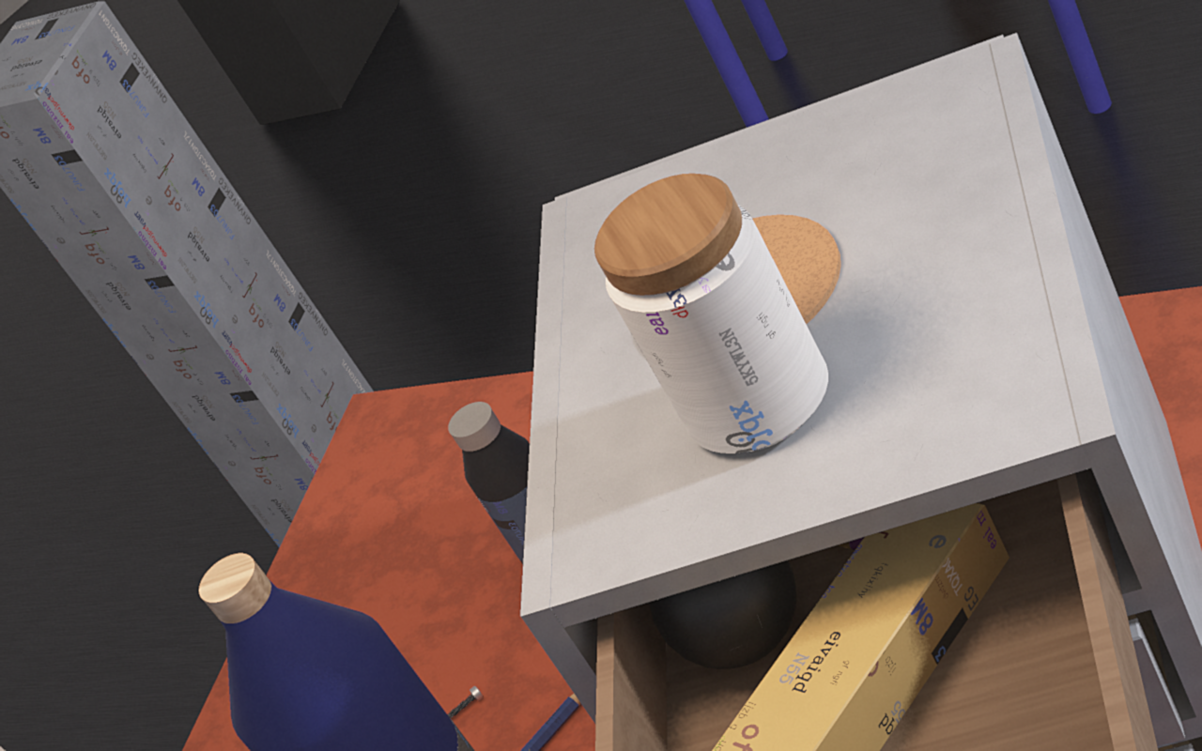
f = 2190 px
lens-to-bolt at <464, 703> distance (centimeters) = 137
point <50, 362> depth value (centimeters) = 326
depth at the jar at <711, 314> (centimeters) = 92
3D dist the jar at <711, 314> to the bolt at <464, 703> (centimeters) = 52
